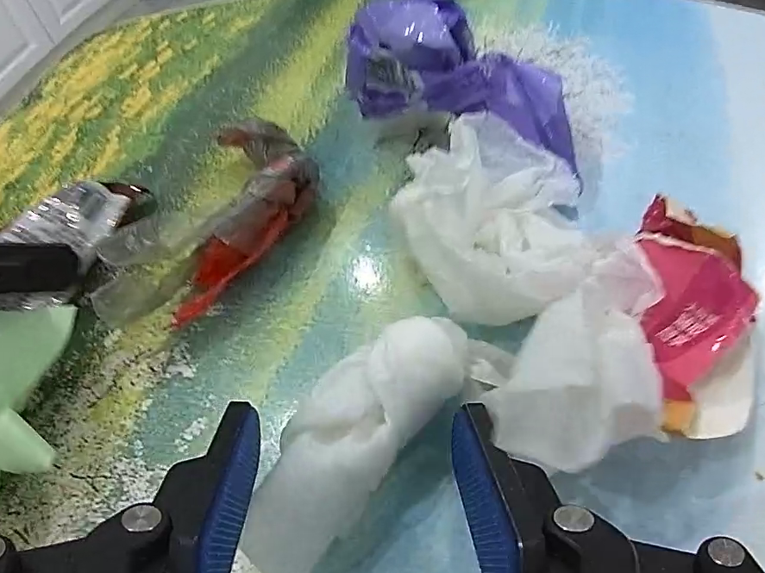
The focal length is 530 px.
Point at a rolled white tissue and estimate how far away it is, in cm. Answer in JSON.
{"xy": [368, 420], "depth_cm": 11.3}
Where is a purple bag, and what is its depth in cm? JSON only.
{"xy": [429, 66], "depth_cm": 16.1}
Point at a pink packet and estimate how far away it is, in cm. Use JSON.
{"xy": [687, 299], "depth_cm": 10.8}
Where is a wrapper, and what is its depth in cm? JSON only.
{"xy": [75, 213], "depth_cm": 19.1}
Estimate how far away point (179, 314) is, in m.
0.164
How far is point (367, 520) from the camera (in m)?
0.124
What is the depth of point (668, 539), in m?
0.100
